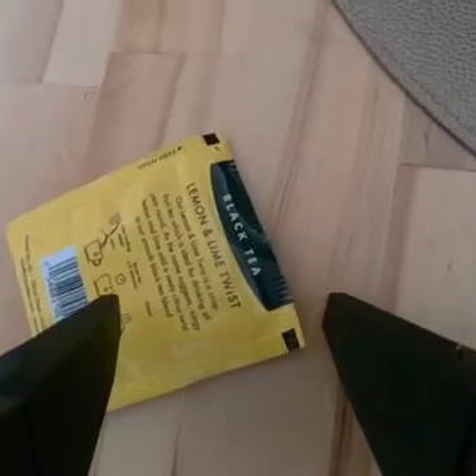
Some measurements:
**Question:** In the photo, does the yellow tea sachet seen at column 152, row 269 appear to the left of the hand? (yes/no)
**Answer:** yes

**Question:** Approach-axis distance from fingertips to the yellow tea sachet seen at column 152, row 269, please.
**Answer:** In the gripper's forward direction, the gap from the tips to the yellow tea sachet seen at column 152, row 269 measures 0.4 in.

